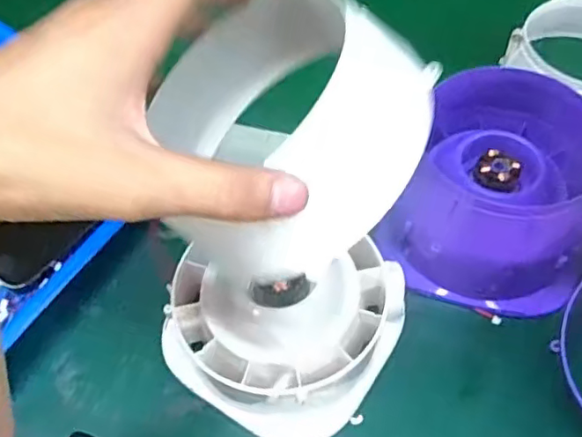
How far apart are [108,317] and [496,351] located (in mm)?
255

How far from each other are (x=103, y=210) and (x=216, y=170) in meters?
0.037

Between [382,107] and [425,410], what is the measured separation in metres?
0.213

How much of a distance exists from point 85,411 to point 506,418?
0.843 ft

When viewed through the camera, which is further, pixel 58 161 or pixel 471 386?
pixel 471 386

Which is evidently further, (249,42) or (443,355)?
(443,355)

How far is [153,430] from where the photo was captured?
356 mm

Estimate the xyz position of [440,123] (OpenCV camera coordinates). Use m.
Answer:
(0.098, -0.062, 0.384)

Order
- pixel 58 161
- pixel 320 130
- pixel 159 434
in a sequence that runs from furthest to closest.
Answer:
1. pixel 159 434
2. pixel 320 130
3. pixel 58 161

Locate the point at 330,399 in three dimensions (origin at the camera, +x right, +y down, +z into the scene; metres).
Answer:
(0.024, 0.109, 0.357)

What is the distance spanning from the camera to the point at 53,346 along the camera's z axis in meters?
0.386

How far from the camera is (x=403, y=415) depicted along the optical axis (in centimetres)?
35.5

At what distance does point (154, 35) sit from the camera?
196mm

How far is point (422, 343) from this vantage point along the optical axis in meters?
0.377

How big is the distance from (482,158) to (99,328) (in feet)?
0.906

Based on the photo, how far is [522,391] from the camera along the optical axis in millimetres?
362

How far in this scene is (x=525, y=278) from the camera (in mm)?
383

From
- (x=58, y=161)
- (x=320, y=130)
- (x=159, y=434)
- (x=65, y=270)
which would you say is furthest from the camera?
(x=65, y=270)

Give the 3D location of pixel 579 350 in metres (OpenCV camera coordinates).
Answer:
(0.185, 0.084, 0.375)

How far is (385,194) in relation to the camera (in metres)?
0.224

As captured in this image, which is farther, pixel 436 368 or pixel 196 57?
pixel 436 368

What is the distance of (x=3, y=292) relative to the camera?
1.299 feet

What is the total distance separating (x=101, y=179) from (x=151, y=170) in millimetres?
15
